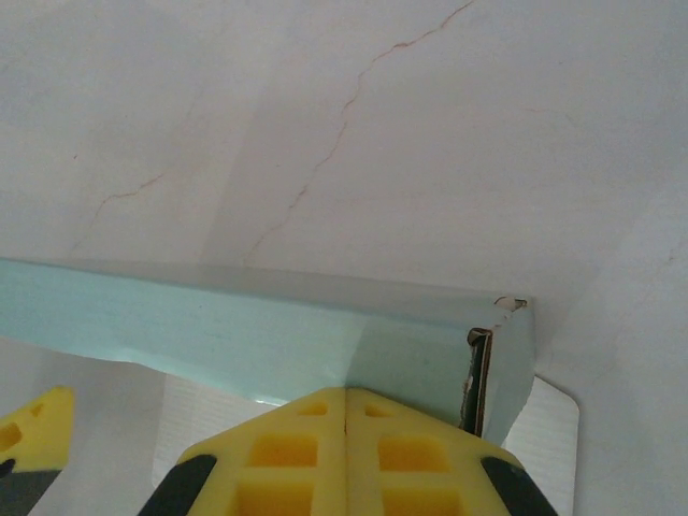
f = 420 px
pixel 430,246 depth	8.4 inches
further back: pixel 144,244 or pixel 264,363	Pixel 144,244
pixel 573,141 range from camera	7.4 inches
